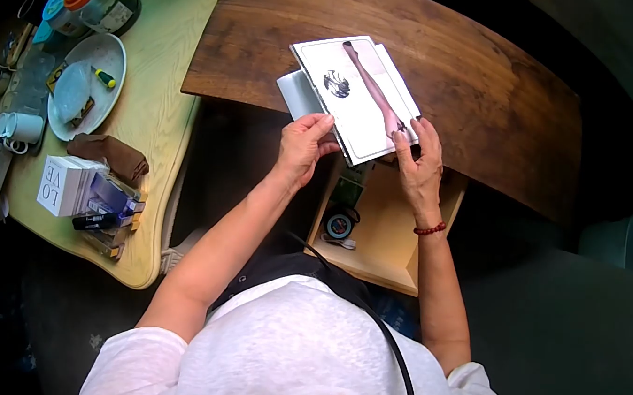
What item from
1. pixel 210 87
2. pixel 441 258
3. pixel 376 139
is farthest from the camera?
pixel 210 87

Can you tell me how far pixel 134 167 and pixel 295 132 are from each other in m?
0.38

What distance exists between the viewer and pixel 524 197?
475 millimetres

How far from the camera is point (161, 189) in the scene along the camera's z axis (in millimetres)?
568

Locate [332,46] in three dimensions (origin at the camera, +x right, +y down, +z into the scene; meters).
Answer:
(0.034, -0.249, 0.432)

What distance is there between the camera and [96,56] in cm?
54.3

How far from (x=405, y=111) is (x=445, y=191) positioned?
21.5 cm

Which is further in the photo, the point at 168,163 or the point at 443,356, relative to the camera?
the point at 168,163

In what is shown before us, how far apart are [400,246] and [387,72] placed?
0.38 meters

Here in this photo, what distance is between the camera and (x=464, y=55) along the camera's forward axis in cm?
46.8

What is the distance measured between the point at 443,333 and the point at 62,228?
3.051 ft

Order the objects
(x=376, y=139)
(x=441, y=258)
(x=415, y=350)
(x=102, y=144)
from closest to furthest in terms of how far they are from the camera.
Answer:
(x=415, y=350) < (x=441, y=258) < (x=376, y=139) < (x=102, y=144)

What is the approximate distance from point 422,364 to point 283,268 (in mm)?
239

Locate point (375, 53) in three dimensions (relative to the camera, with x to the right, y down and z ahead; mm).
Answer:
(110, -253, 458)

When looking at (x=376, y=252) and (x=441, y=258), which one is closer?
(x=441, y=258)

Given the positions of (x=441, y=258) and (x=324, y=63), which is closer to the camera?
(x=441, y=258)

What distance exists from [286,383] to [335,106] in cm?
35.1

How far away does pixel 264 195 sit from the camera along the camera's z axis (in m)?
0.36

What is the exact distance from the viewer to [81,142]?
0.51 metres

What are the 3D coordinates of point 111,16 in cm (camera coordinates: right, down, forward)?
(-48.1, -47.4, 48.1)

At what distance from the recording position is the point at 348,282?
0.42m

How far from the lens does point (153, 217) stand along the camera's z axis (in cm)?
56.8

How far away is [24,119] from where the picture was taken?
483mm
